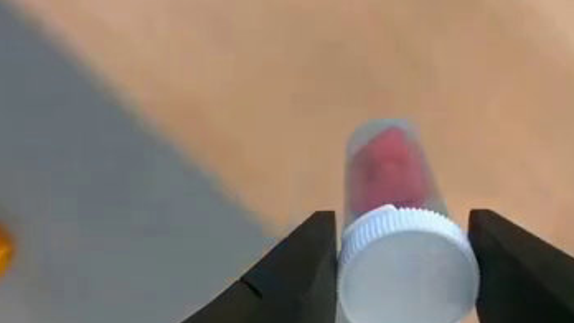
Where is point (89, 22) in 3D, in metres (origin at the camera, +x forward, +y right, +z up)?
(0.167, -0.057, 0.041)

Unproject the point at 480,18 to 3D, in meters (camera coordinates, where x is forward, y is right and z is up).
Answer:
(0.158, 0.060, 0.044)

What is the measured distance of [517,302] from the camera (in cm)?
8.2

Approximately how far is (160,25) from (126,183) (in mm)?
188

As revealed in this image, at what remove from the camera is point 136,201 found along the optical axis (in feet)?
1.11

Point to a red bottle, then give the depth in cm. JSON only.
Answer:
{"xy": [388, 168], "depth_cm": 12.0}

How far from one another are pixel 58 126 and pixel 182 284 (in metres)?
0.12

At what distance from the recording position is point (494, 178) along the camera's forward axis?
168 millimetres

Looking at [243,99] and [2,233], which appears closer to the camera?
[243,99]

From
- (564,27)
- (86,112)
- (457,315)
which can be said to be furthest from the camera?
(86,112)

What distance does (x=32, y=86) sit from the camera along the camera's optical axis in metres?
0.33

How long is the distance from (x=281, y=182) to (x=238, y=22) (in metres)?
0.05

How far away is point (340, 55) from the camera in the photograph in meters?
0.16

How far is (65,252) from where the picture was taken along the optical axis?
1.147 ft

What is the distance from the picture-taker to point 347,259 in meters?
0.09

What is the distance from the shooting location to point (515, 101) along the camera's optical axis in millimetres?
162

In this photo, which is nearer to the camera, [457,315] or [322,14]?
[457,315]

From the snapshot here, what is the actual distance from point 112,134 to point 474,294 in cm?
27.6
